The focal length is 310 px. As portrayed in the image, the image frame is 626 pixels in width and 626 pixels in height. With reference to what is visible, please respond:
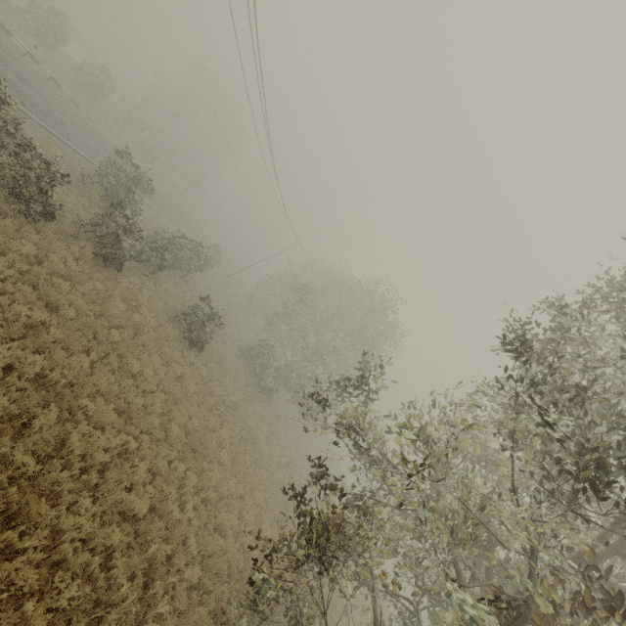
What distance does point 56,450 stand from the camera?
791 centimetres

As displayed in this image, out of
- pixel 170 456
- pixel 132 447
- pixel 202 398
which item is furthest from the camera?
pixel 202 398

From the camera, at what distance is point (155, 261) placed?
18391 millimetres

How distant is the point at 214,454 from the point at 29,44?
106 ft

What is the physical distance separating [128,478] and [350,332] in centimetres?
2119

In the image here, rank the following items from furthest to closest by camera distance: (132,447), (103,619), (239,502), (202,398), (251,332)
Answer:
(251,332) → (202,398) → (239,502) → (132,447) → (103,619)

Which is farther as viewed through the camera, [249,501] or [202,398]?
[202,398]

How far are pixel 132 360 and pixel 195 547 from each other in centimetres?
675

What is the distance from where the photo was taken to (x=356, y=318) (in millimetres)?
27484

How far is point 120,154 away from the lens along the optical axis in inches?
693

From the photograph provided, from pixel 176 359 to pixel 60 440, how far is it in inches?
311

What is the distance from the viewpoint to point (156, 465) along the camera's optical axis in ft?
34.3

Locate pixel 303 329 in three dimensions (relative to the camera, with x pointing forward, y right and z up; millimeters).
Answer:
(29188, -867, -1505)

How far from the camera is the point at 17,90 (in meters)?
16.8

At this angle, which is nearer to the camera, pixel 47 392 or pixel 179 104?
pixel 47 392

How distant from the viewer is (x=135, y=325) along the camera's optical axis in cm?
1408

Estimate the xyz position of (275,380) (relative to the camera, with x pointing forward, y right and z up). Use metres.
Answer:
(26.75, -3.22, -5.81)

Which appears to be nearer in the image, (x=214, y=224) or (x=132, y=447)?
(x=132, y=447)

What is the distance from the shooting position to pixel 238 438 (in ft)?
58.5

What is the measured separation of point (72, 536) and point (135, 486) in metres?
2.43

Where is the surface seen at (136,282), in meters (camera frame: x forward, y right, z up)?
(16.72, -9.43, 1.65)
